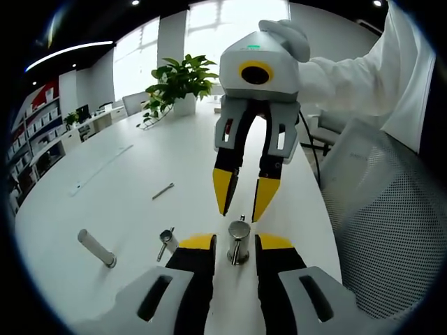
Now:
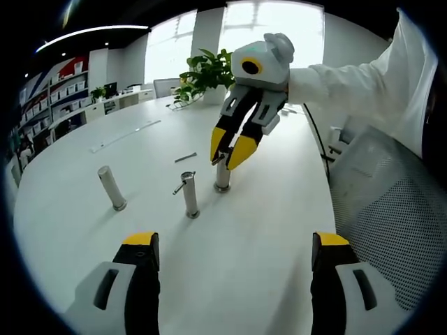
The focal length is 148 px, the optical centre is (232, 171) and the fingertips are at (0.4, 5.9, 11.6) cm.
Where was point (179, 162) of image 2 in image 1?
[157, 198]
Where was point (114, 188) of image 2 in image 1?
[98, 247]
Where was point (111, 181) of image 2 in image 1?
[93, 242]
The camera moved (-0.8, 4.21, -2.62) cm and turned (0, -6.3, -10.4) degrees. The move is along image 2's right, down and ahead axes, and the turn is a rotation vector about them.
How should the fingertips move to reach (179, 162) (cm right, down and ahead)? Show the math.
In image 1: (157, 198)
Lens distortion: small
Corrected for the turn = (157, 198) rotated by (0, 6.3, 10.4) degrees = (173, 185)
Shift in y = 185 - 162 = 23 px
Pixels from centre = 185 - 171 = 14 px
Depth = (focal length × move down - pixels from centre × move ahead) / shift = (148 × 4.21 - 14 × (-2.62)) / 23 = (623.08 - (-36.68)) / 23 = 659.76 / 23 = 28.7 cm
Right of the camera ≈ -10.9 cm
Down from the camera ≈ -1.8 cm
Offset = (right, down, depth) - fingertips = (-10.9, -1.8, 28.7) - (0.4, 5.9, 11.6) = (-11.3, -7.7, 17.1) cm
Would closing now pinch that exact spot? no
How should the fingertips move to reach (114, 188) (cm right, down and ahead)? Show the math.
In image 1: (98, 247)
Lens distortion: too large to triangulate
Estimated depth ≈ 15.0 cm
Right of the camera ≈ -15.7 cm
Down from the camera ≈ 2.4 cm
Offset = (right, down, depth) - fingertips = (-15.7, 2.4, 15.0) - (0.4, 5.9, 11.6) = (-16.1, -3.5, 3.4) cm
Would closing now pinch that exact spot? no
